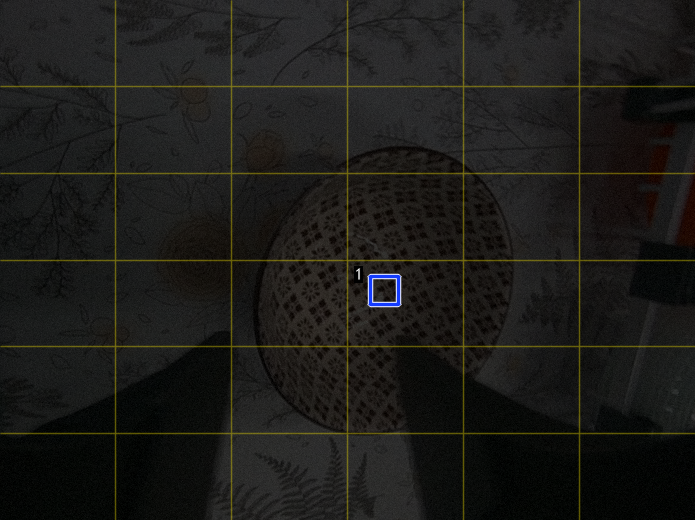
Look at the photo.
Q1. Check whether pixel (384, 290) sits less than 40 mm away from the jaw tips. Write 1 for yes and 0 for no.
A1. 0

